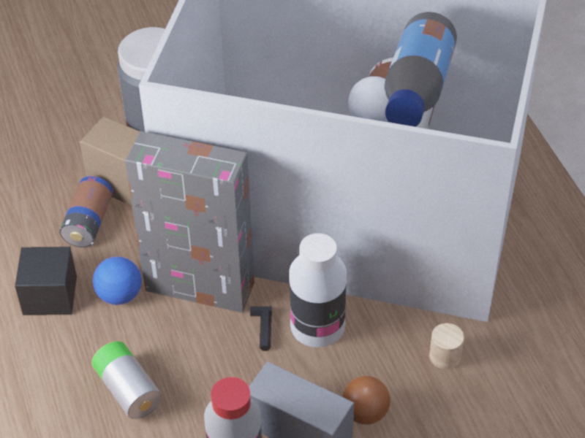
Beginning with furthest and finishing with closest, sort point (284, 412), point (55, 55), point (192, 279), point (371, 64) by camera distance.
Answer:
point (55, 55) > point (371, 64) > point (192, 279) > point (284, 412)

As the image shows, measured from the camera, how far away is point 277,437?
3.581ft

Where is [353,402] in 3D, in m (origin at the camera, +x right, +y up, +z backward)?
(0.049, -0.146, -1.060)

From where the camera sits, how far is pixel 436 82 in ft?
3.535

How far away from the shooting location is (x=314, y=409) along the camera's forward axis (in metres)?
1.056

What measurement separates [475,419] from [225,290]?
0.792ft

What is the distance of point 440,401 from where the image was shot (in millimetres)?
1121

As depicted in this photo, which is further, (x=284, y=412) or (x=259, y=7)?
(x=259, y=7)

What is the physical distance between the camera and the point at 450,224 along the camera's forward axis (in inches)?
42.92

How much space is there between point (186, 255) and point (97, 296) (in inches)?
4.25

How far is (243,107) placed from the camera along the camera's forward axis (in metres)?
1.048

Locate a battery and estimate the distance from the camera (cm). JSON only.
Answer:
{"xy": [126, 379], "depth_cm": 110.0}

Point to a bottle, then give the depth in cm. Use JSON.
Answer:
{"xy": [317, 292], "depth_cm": 110.1}

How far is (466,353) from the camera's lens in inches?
45.37

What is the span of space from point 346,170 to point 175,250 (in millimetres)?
173

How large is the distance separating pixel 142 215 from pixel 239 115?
130 millimetres

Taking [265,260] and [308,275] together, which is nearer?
[308,275]

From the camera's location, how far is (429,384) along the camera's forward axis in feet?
3.715

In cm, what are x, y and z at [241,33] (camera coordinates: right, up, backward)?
(-4.8, 17.6, -125.9)
